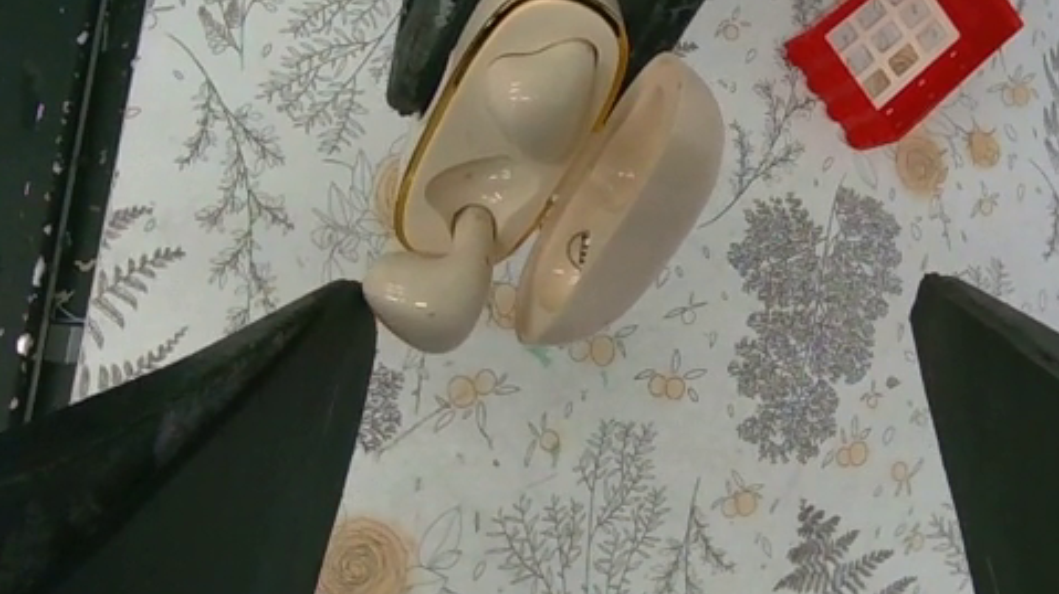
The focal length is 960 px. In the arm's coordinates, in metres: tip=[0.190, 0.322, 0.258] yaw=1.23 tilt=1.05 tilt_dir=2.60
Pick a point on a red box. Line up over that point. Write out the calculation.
Red box: at (903, 40)
Where the gripper would land: (642, 300)
Error right in the image ≈ 0.220 m
Error up in the image ≈ 0.133 m
Image right, in the arm's axes = (cos(yaw), sin(yaw)) = (cos(1.23), sin(1.23)) = (0.334, 0.942)
Image up, in the arm's axes = (-sin(yaw), cos(yaw)) = (-0.942, 0.334)
Move = error right * image right + error up * image up = 0.220 * (0.334, 0.942) + 0.133 * (-0.942, 0.334) = (-0.052, 0.252) m
Goal = tip + move = (0.190, 0.322) + (-0.052, 0.252) = (0.138, 0.574) m
Length of the move = sqrt((-0.052)^2 + 0.252^2) = 0.257 m
Already lined up (within 0.02 m)? 0.257 >= 0.02, so no
